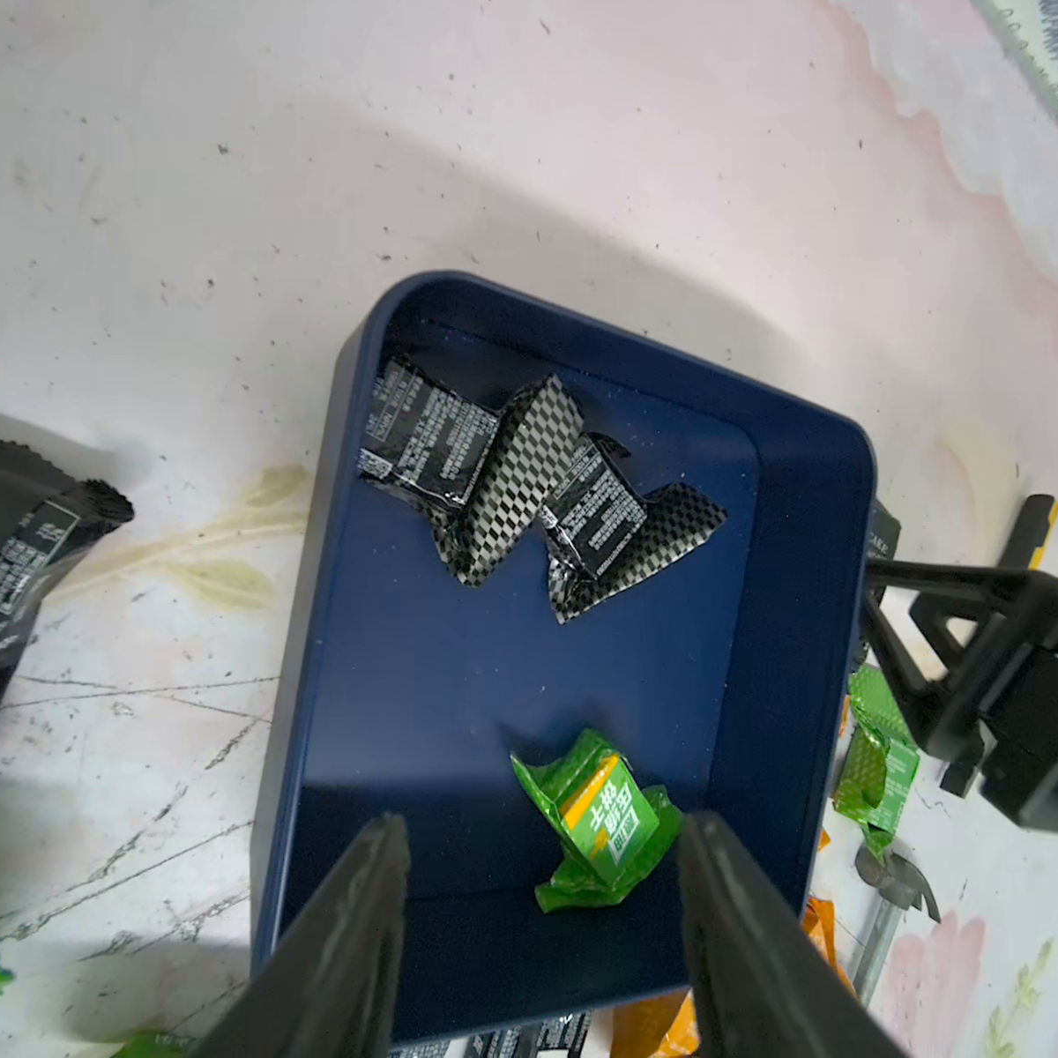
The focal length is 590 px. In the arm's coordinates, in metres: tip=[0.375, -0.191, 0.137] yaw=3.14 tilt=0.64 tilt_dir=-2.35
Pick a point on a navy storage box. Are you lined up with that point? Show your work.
Navy storage box: pixel (435, 674)
Spot straight below the gripper: (385, 667)
Offset right in the image ≈ 0.017 m
Offset up in the image ≈ -0.004 m
Image right, in the arm's axes = (cos(yaw), sin(yaw)) = (cos(3.14), sin(3.14)) = (-1.000, 0.002)
Image up, in the arm's axes = (-sin(yaw), cos(yaw)) = (-0.002, -1.000)
Move = offset right × image right + offset up × image up = 0.017 × (-1.000, 0.002) + (-0.004) × (-0.002, -1.000) = (-0.017, 0.004) m
Goal = tip + move = (0.375, -0.191) + (-0.017, 0.004) = (0.358, -0.187) m
Length of the move = √((-0.017)² + 0.004²) = 0.017 m
Lined up (within 0.02 m)? 0.017 < 0.02, so yes
